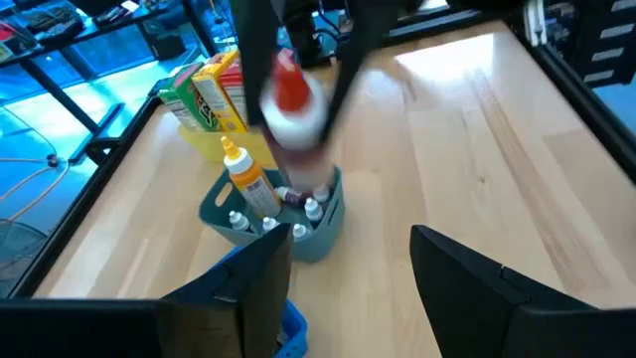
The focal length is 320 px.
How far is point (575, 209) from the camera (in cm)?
30.2
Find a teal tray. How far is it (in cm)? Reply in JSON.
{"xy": [323, 224], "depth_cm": 31.2}
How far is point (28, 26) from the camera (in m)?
2.079
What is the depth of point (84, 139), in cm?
280.9
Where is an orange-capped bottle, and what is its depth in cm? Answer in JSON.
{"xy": [246, 179], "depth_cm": 34.7}
